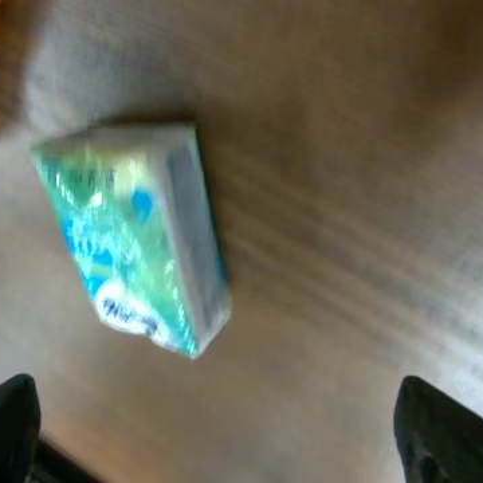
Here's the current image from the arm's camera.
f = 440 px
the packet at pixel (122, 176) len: 73 mm
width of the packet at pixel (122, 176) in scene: 49 mm
